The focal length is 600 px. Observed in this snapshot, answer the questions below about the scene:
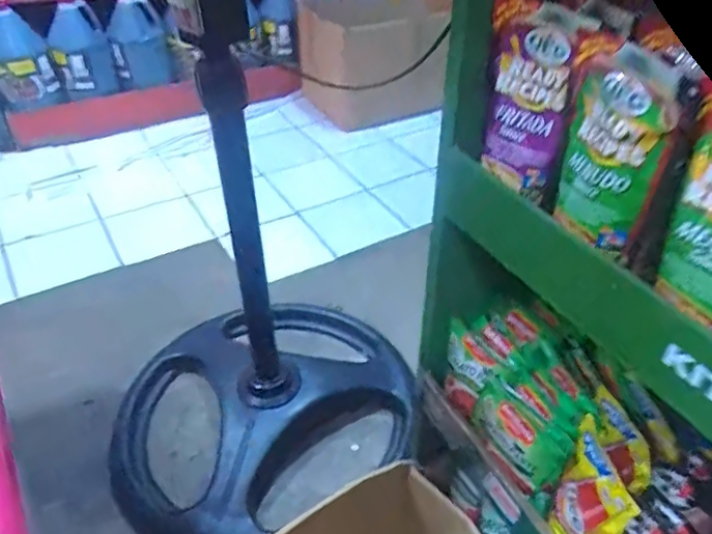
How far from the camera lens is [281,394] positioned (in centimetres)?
93.5

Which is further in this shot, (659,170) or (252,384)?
(252,384)

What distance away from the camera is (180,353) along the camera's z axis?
3.578 ft

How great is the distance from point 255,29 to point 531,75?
152.8 cm

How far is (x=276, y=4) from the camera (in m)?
1.814

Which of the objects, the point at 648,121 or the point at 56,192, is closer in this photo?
the point at 648,121

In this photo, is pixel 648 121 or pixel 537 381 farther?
pixel 537 381

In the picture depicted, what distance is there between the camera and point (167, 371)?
1065 mm

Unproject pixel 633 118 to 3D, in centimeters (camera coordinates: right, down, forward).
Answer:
(16.0, -8.5, 33.2)

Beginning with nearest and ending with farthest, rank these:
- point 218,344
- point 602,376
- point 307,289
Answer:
1. point 602,376
2. point 218,344
3. point 307,289

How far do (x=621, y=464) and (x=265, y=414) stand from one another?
558 millimetres

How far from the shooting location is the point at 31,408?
991 millimetres

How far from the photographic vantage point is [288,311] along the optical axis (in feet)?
3.743

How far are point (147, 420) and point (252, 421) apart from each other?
0.201 metres

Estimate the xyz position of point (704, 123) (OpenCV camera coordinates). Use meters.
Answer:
(0.185, -0.076, 0.303)

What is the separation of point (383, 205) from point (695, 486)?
49.20 inches

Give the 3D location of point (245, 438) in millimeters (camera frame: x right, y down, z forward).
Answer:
(-164, 255, 915)

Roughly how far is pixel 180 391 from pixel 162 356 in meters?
0.077

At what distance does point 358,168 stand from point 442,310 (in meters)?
1.063

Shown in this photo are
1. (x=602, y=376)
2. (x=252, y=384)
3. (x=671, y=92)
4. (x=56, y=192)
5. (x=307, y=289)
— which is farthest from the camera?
(x=56, y=192)

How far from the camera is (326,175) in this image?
1609mm

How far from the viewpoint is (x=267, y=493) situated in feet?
2.991

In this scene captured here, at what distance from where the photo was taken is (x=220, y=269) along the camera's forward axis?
3.850ft
